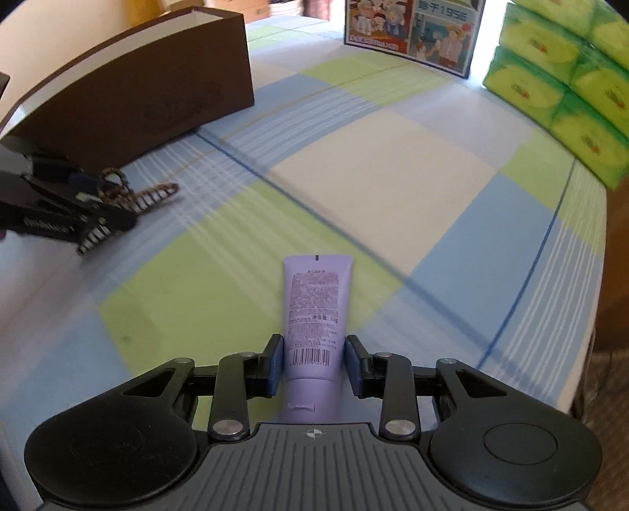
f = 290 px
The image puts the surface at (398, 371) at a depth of 8.4 cm.
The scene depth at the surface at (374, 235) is 20.3 cm.
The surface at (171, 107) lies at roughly 24.2 cm from the camera.
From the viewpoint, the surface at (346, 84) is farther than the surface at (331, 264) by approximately 14.8 cm.
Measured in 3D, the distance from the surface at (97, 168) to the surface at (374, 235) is 28.7 cm.
